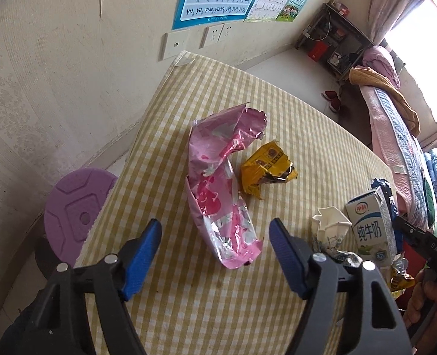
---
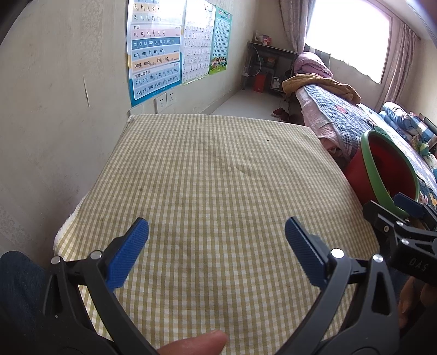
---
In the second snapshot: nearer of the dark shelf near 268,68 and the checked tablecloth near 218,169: The checked tablecloth.
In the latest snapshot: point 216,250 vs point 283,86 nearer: Point 216,250.
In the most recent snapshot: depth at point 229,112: 1.543 m.
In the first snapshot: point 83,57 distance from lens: 0.217 m.
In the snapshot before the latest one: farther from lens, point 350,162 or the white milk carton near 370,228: Point 350,162.
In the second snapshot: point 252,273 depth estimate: 0.178 m.
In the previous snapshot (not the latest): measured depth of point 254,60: 1.010 m.
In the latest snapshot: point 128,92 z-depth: 0.554 m.
